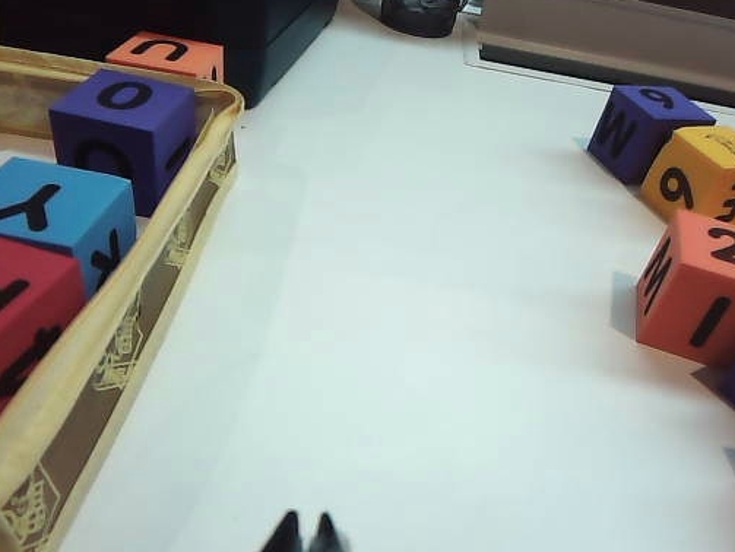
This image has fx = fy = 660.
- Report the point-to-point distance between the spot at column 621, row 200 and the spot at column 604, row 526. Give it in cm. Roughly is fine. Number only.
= 25
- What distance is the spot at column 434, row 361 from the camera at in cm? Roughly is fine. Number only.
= 29
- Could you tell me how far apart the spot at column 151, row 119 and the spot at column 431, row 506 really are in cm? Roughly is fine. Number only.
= 21
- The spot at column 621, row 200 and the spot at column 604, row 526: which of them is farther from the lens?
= spot at column 621, row 200
